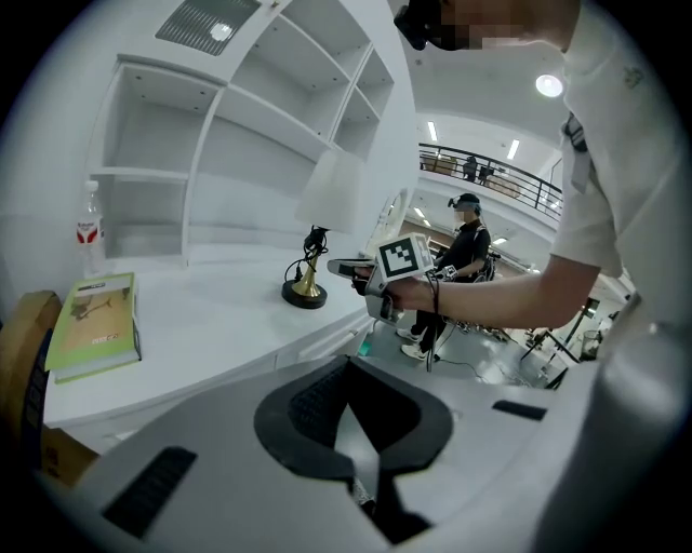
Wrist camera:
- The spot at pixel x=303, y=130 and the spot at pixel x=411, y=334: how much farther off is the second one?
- 141.4 cm
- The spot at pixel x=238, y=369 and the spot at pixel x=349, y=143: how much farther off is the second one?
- 58.3 cm
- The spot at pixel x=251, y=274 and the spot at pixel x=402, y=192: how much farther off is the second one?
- 148.0 cm
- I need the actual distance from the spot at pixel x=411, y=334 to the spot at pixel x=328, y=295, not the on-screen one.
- 171.3 cm
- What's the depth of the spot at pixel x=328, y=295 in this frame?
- 53.6 cm
